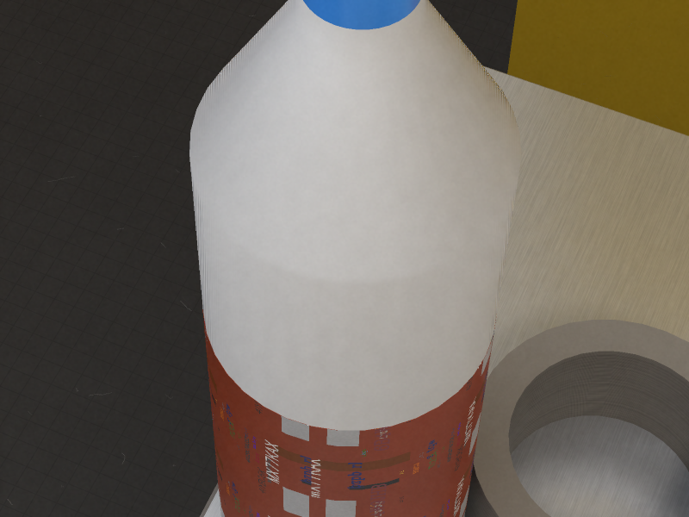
What's the distance from my viewpoint to the spot at <299, 433>? Give it in centimeters. -> Roughly 53.5 cm
Which is nearest the camera out of the spot at <184, 271> and the spot at <262, 247>? -> The spot at <262, 247>
What's the depth of the spot at <534, 375> in this frame? Give it in centimeters. -> Roughly 66.4 cm
Give the depth of the spot at <208, 39> relative to the camera. Give it in centimeters. -> Roughly 163.6 cm
